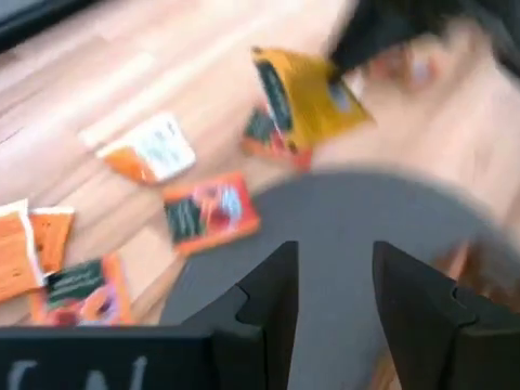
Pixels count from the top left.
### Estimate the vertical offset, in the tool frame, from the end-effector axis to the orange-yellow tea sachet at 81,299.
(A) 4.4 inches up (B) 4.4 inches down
(B)

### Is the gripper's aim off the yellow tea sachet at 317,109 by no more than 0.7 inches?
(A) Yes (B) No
(B)

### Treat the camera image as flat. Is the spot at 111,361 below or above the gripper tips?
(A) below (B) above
(A)

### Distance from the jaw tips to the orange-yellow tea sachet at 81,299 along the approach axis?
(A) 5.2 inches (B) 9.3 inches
(A)

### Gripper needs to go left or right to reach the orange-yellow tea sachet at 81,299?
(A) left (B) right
(A)

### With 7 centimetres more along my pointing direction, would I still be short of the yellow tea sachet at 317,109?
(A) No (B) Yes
(B)

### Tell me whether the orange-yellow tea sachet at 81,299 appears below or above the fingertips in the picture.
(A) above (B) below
(B)

